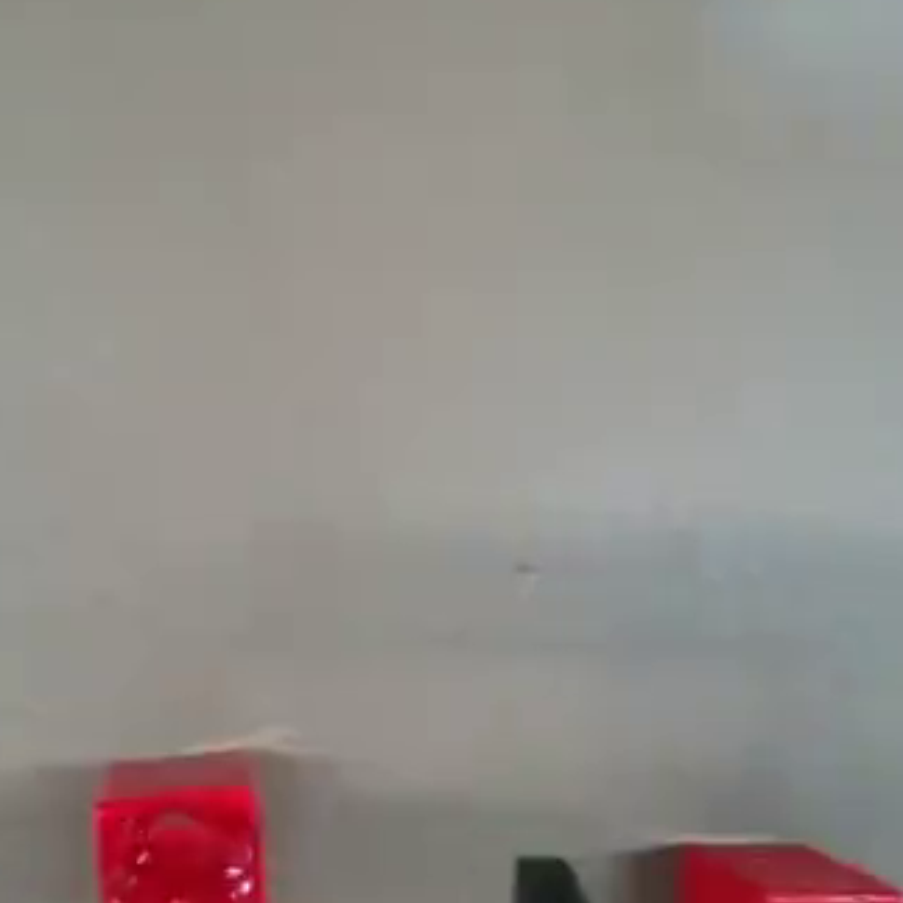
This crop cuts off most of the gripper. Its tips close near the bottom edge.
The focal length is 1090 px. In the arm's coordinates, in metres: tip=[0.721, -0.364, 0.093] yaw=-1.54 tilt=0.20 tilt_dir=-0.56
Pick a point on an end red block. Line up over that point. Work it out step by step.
End red block: pixel (185, 879)
Where the gripper would land: (230, 811)
Offset right in the image ≈ -0.008 m
Offset up in the image ≈ -0.010 m
Image right, in the arm's axes = (cos(yaw), sin(yaw)) = (cos(-1.54), sin(-1.54)) = (0.031, -1.000)
Image up, in the arm's axes = (-sin(yaw), cos(yaw)) = (1.000, 0.031)
Move = offset right × image right + offset up × image up = -0.008 × (0.031, -1.000) + (-0.010) × (1.000, 0.031) = (-0.010, 0.008) m
Goal = tip + move = (0.721, -0.364) + (-0.010, 0.008) = (0.711, -0.356) m
Length of the move = √((-0.010)² + 0.008²) = 0.013 m
Lined up already (within 0.02 m)? 0.013 < 0.02, so yes
